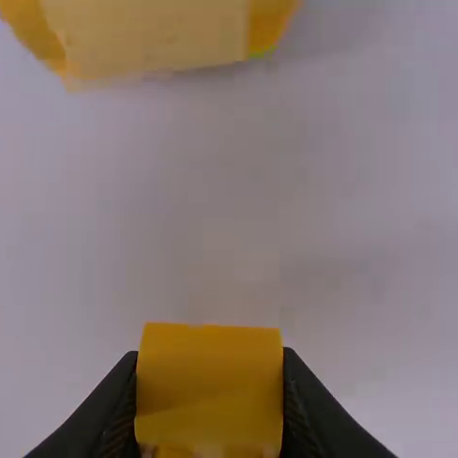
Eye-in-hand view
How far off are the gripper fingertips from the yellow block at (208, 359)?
1.5 centimeters
